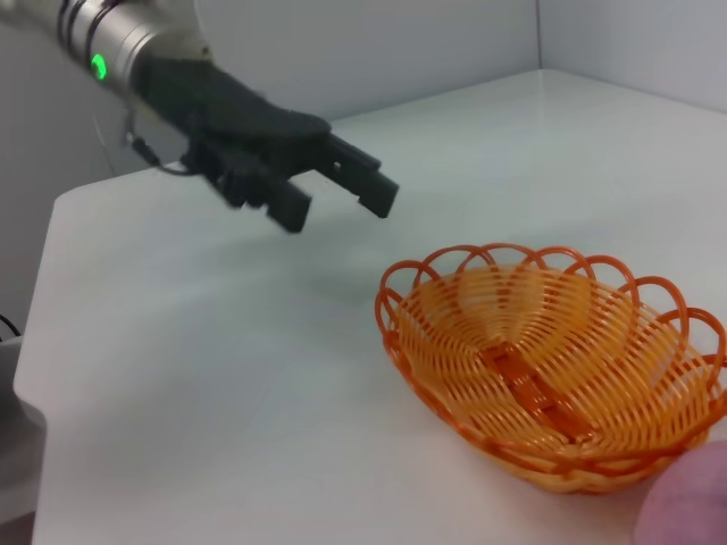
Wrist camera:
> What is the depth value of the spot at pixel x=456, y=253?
45.3cm.
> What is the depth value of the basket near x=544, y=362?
32.1cm.
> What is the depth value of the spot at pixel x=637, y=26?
67.5cm.
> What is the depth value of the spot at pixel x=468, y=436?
24.5cm.
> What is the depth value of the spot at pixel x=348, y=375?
35.5cm.
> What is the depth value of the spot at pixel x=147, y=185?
71.6cm.
